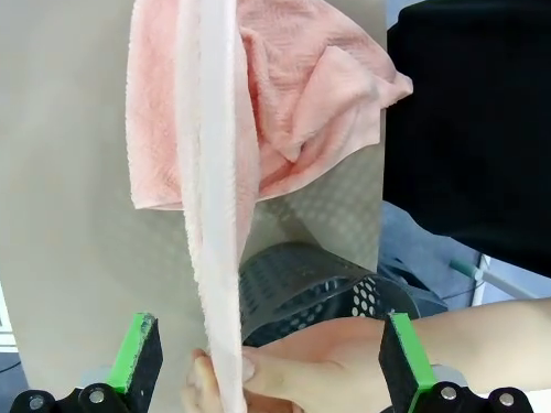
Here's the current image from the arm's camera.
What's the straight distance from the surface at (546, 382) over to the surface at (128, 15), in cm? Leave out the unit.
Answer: 63.2
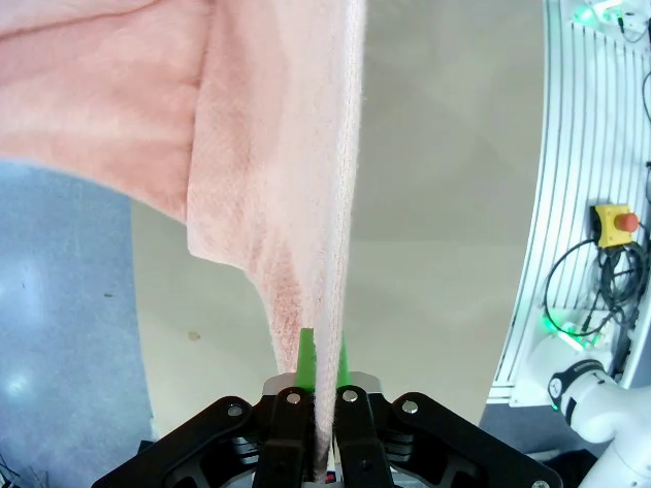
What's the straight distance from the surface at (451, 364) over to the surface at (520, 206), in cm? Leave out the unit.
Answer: 26.7
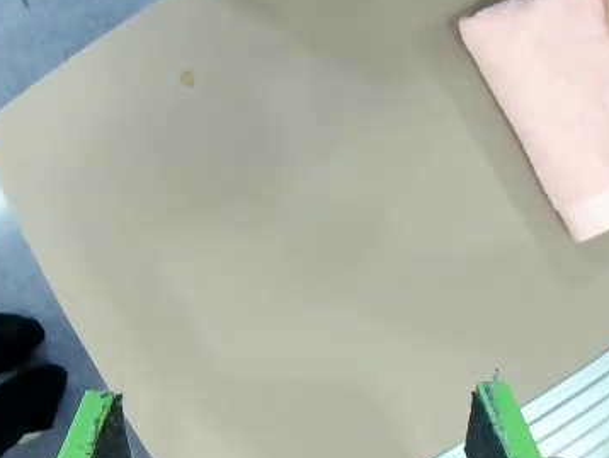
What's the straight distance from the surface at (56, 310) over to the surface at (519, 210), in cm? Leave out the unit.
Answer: 132.6
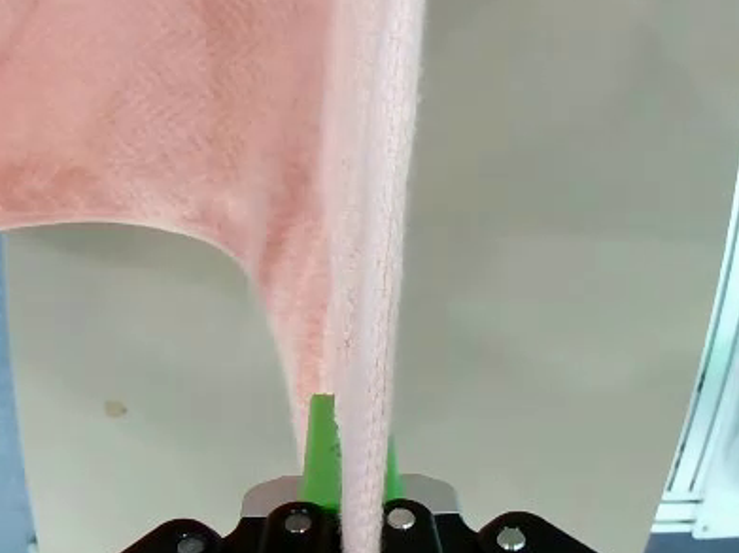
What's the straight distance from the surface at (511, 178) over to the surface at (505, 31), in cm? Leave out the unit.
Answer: 11.0
